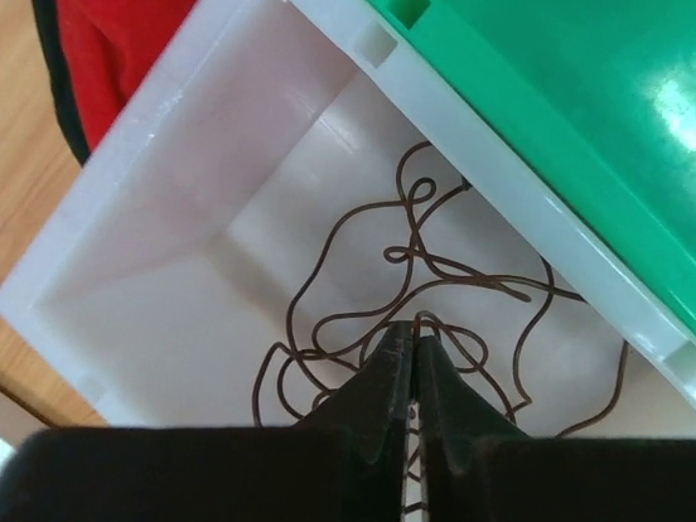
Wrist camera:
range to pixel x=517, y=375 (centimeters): 19
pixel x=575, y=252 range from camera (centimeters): 10
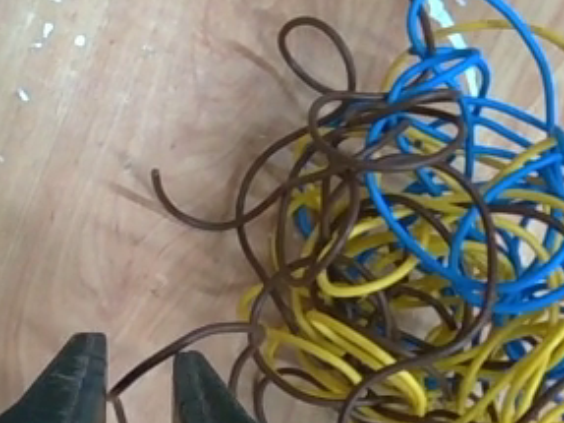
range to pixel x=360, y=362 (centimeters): 18
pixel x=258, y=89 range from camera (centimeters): 21
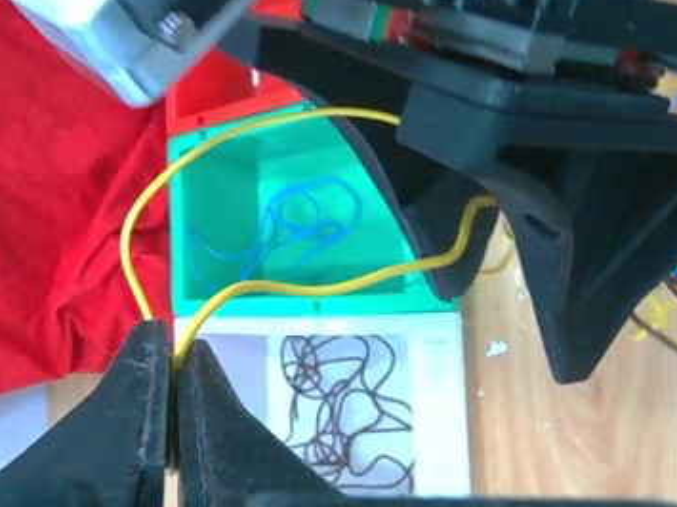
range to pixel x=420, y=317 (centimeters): 47
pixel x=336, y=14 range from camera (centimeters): 17
